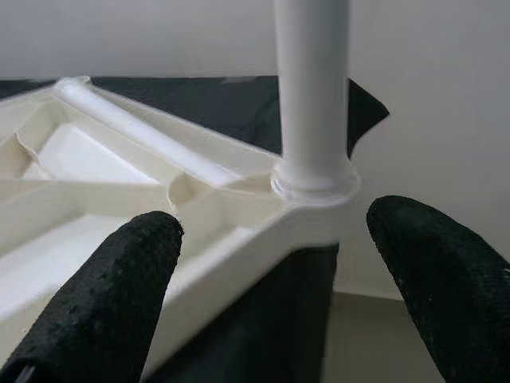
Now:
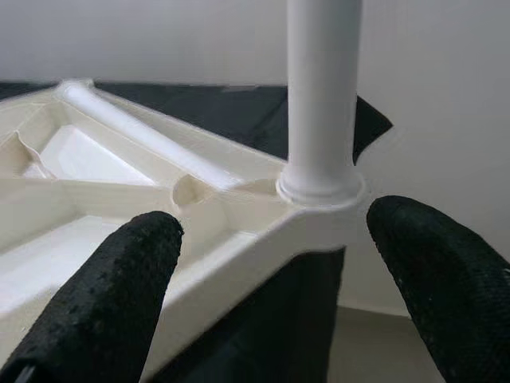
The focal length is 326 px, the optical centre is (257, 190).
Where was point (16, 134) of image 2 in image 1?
[15, 135]
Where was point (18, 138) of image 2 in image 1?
[17, 139]
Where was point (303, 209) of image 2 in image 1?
[298, 205]
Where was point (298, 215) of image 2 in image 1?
[293, 211]
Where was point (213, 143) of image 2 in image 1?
[210, 139]
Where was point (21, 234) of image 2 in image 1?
[25, 235]
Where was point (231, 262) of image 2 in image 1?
[228, 259]
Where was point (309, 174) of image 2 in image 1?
[304, 170]
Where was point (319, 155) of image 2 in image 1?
[313, 153]
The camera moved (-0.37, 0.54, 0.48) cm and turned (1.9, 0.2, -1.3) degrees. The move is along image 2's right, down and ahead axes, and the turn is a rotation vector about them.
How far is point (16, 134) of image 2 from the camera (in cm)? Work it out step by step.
Match in image 1: (15, 135)
Lens distortion: small
With the camera's turn undone = (15, 135) rotated by (-1.9, -0.2, 1.3) degrees = (16, 140)
Disparity in y = 140 - 134 = 6 px, too small to triangulate
Depth: about 33.8 cm
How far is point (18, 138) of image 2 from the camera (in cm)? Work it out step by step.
Match in image 1: (17, 139)
Lens distortion: small
With the camera's turn undone = (17, 139) rotated by (-1.9, -0.2, 1.3) degrees = (18, 144)
Disparity in y = 144 - 138 = 6 px, too small to triangulate
Depth: about 33.5 cm
